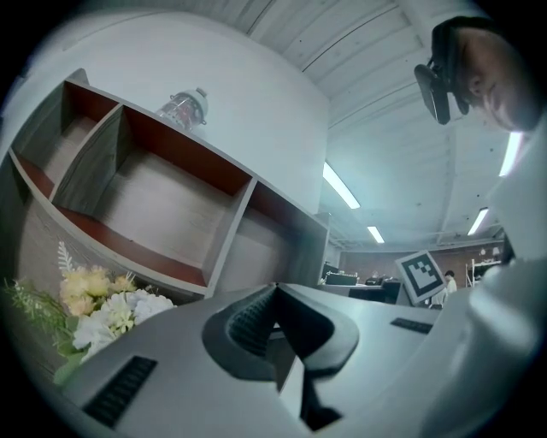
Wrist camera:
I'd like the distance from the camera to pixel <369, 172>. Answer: 1.77 meters.
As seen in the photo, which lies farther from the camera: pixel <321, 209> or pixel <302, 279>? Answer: Pixel <321, 209>.
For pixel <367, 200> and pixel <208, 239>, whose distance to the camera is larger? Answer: Pixel <367, 200>.
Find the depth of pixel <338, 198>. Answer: 2.64 meters.
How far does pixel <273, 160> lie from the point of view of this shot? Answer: 0.44 meters.
